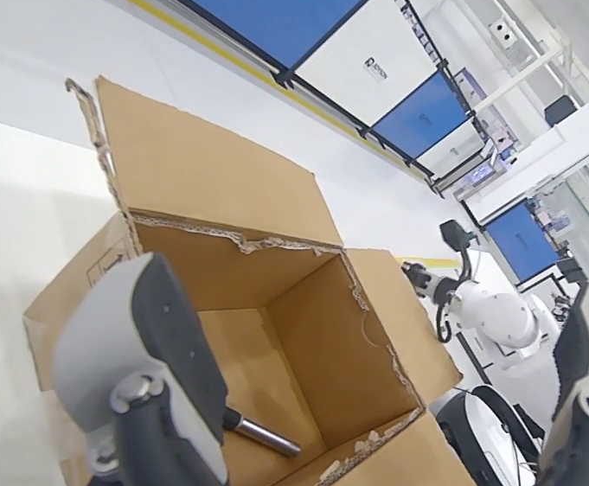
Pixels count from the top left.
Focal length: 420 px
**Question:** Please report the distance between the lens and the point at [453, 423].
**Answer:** The depth is 71.0 inches.

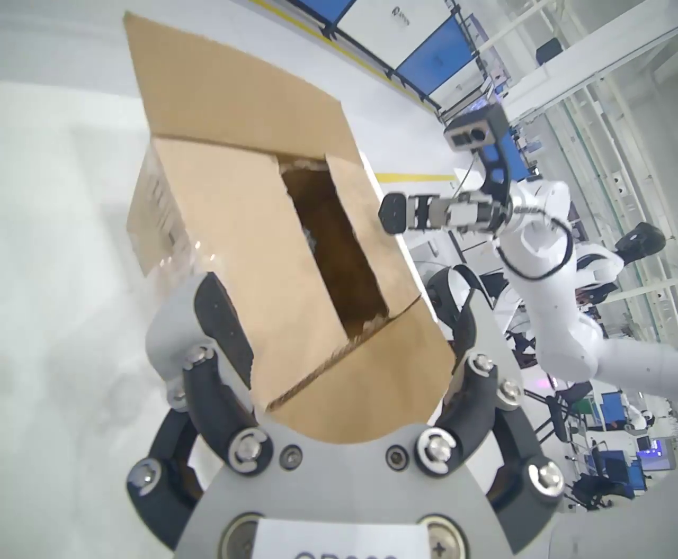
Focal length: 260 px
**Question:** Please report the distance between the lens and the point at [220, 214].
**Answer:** The depth is 8.2 inches.

